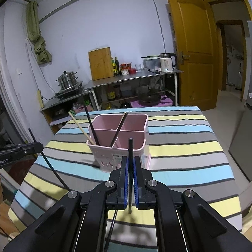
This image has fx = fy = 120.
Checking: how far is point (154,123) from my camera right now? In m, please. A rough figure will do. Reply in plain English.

Looks like 0.48 metres.

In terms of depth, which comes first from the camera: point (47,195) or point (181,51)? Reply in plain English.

Pretty sure it's point (47,195).

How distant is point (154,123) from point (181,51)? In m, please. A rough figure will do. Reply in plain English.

Best guess: 1.30 metres.

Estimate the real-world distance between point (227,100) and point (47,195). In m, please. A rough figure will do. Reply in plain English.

They're about 3.11 metres apart.

